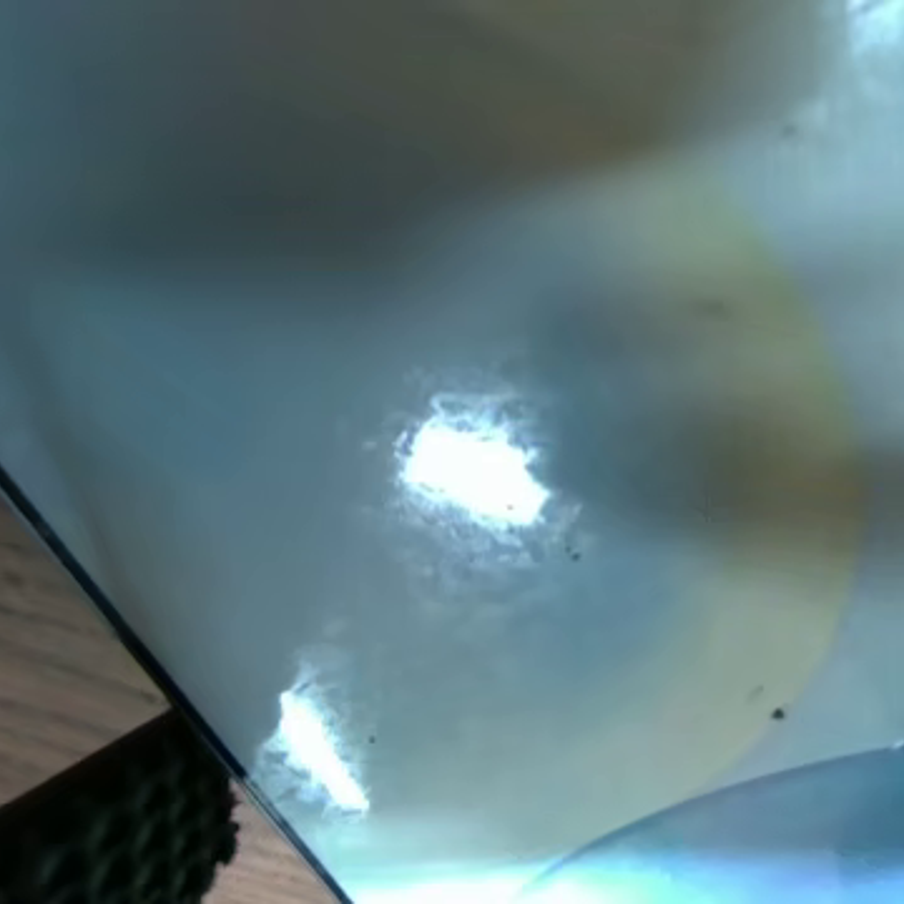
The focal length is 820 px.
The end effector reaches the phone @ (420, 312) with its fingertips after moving 1.0 centimetres left, 5.4 centimetres up and 0.9 centimetres back.
